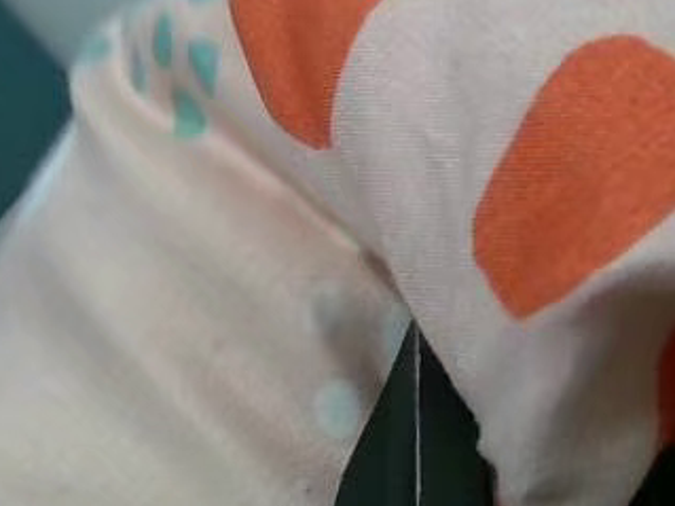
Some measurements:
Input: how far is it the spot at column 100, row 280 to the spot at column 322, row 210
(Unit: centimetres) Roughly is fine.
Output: 4
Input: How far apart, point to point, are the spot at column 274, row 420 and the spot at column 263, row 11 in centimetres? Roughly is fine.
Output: 5
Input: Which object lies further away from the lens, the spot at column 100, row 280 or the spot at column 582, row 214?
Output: spot at column 100, row 280
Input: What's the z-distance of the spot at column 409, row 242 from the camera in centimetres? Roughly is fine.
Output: 7
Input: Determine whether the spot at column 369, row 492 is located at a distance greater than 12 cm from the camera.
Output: No
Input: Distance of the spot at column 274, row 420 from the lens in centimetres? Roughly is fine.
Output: 11
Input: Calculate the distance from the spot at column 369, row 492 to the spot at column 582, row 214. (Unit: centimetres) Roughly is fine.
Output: 3
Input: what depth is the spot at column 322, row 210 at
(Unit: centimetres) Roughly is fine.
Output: 11
